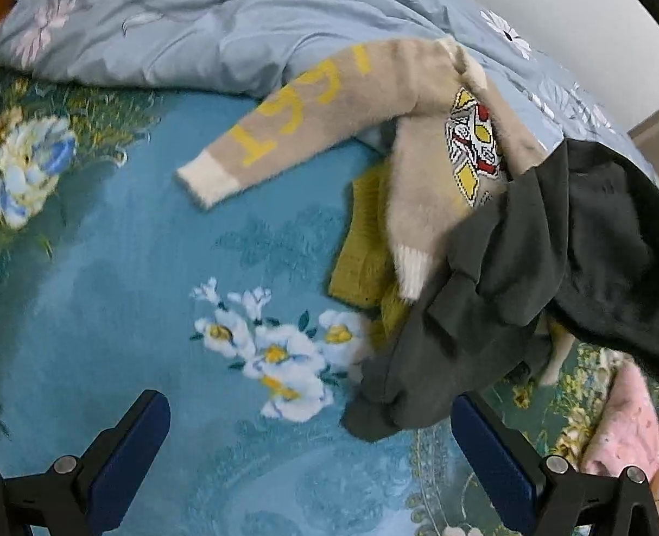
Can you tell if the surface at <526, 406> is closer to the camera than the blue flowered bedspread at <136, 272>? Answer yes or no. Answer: No.
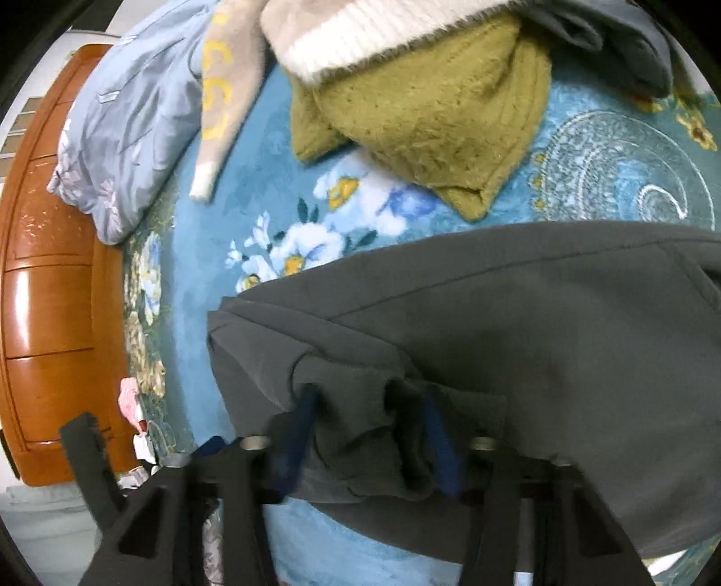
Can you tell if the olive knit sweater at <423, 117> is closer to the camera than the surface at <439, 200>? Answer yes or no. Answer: Yes.
